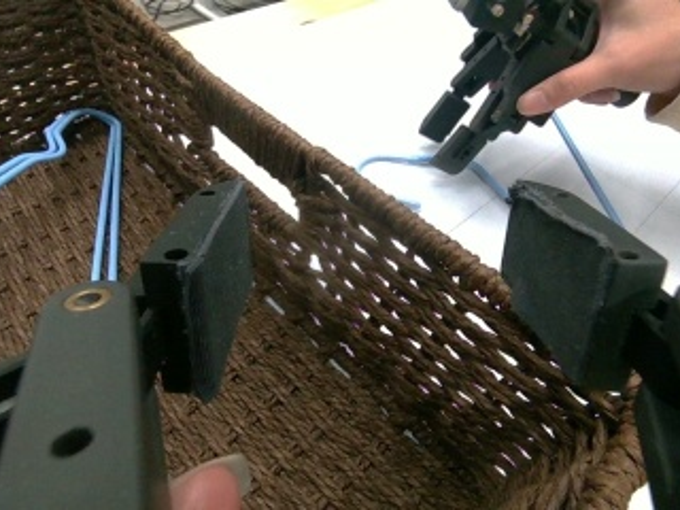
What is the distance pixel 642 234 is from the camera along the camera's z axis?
341mm

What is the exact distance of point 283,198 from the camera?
0.33 m

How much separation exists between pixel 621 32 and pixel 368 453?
0.28m

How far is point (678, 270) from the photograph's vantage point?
0.32 metres

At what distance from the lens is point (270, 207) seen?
0.783 ft

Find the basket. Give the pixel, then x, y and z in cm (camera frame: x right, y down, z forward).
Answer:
(79, 160), at (-18.5, -6.7, 33.0)

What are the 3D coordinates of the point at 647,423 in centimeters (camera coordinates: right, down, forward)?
(5.1, 2.8, 7.5)

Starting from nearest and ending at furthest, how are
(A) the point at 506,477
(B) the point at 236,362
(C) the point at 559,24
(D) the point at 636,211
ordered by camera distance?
(A) the point at 506,477 → (B) the point at 236,362 → (C) the point at 559,24 → (D) the point at 636,211

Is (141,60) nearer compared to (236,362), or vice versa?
(236,362)

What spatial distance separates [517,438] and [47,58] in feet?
1.17

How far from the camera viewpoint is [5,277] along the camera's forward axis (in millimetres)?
264

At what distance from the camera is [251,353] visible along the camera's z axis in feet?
0.81

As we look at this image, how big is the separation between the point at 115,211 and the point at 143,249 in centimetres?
3.8

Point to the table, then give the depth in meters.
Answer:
[579, 147], 0.406 meters

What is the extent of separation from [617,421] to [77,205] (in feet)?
1.03

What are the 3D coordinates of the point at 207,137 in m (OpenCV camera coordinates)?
(-0.074, -0.065, 0.257)

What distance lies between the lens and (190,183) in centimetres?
28.9

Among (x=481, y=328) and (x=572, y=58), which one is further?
(x=572, y=58)

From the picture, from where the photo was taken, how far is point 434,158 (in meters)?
0.34
